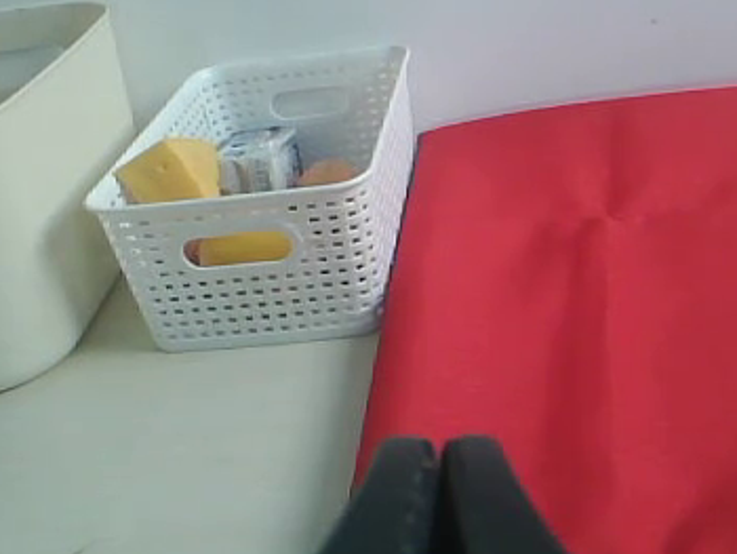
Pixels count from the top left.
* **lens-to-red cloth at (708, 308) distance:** 47.6 centimetres
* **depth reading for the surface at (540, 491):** 39.0 centimetres
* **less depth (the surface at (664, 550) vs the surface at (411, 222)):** the surface at (664, 550)
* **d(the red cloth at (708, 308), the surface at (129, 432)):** 27.5 centimetres
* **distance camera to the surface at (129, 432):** 49.4 centimetres
